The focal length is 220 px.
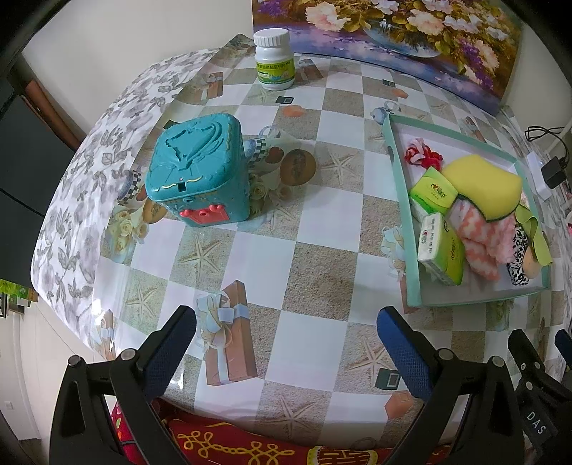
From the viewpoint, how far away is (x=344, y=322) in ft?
0.610

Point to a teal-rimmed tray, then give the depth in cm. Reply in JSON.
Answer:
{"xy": [411, 272], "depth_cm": 17.8}

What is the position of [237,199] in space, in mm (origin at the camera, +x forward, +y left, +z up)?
(178, 40, 39)

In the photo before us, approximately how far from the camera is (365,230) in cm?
21.2

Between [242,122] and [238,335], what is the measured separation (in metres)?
0.268

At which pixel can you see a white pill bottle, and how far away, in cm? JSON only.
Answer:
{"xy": [274, 59], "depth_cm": 23.0}

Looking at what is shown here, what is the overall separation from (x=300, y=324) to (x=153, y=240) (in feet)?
0.611

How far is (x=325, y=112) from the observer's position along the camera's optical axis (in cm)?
26.7

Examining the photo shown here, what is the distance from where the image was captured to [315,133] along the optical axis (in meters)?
0.254

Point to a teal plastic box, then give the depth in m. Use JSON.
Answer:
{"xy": [198, 175], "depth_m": 0.141}

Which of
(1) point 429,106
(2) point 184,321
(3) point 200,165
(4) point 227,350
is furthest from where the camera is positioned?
(1) point 429,106

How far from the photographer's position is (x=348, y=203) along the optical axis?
22.2 centimetres

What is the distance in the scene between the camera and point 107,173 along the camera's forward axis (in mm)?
269

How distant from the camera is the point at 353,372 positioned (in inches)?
6.63

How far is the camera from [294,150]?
0.813 ft

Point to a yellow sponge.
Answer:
[483,182]

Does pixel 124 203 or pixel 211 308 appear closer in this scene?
pixel 211 308

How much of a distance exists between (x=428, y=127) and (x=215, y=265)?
1.071 ft

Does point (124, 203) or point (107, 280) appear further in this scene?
point (124, 203)

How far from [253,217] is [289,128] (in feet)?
0.446

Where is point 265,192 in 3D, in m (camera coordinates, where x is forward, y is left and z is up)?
(0.232, 0.022, 0.057)
